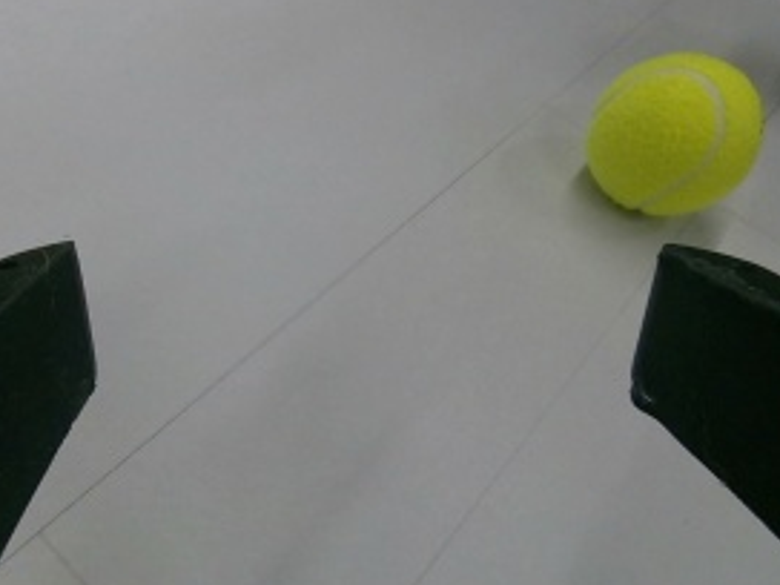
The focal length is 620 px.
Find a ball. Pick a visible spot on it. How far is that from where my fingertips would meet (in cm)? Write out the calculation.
Where the fingertips would meet: pixel (351, 300), depth ≈ 10.8 cm
Ball: pixel (675, 136), depth ≈ 24.0 cm
Forward = object depth − fingertip depth = 24.0 − 10.8 = 13.2 cm
Right of the fingertips ≈ 13.2 cm
Down from the fingertips ≈ -7.0 cm
Straight-line distance = √(forward² + right² + down²) = √(13.2² + 13.2² + (-7.0)²) = 19.9 cm
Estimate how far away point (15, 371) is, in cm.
7.6
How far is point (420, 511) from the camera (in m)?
0.197
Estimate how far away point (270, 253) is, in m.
0.250
